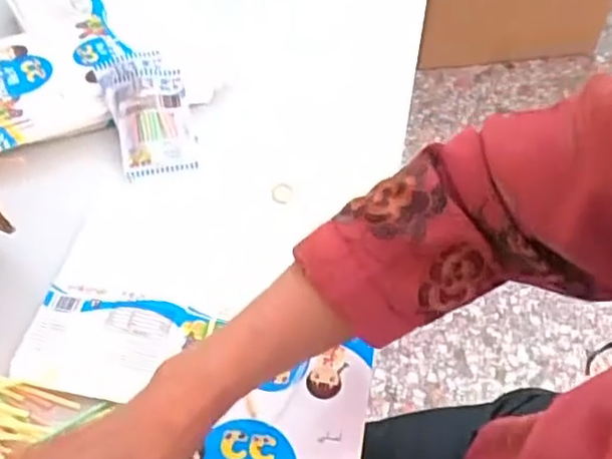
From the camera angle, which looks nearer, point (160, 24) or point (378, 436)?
point (378, 436)

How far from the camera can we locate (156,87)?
23.54 inches

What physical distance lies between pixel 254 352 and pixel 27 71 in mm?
435

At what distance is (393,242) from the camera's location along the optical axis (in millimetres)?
347

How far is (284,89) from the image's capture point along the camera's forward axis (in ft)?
3.82

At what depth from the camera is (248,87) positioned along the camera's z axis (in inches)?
44.98

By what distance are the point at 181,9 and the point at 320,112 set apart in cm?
34.5

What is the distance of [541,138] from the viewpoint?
0.32 m

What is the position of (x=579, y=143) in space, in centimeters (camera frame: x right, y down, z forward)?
(12.4, -3.9, 29.6)

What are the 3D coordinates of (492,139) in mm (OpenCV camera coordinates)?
(98, -47, 344)

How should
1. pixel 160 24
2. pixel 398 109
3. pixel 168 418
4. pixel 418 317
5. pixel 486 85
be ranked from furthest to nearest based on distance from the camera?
pixel 486 85, pixel 398 109, pixel 160 24, pixel 418 317, pixel 168 418

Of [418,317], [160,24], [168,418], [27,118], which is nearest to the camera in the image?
[168,418]

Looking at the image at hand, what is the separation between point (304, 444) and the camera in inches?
16.63

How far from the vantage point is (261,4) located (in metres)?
0.97

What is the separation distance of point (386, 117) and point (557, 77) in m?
0.83

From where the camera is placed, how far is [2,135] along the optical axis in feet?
1.88

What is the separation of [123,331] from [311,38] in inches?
28.17

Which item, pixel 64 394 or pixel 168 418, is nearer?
pixel 168 418

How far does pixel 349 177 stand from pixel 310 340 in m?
1.03

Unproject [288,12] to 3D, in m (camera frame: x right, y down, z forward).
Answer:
(-0.027, -0.329, 0.989)

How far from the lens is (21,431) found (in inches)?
16.29

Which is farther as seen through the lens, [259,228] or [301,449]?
[259,228]

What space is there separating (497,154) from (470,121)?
4.680ft
